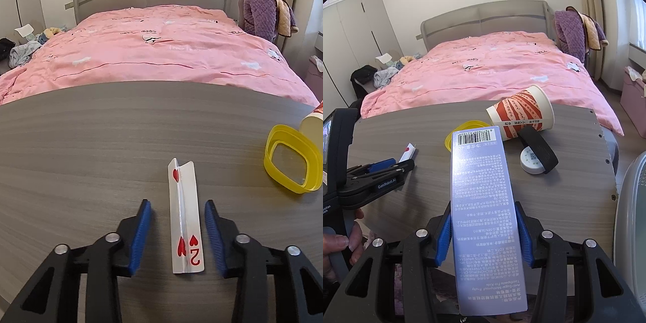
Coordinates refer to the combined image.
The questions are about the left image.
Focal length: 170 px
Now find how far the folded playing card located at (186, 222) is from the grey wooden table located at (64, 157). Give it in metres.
0.138 m.
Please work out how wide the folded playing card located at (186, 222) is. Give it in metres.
0.021 m.
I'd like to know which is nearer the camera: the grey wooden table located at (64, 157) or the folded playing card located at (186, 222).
The folded playing card.
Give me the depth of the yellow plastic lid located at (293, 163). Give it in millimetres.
156 mm.
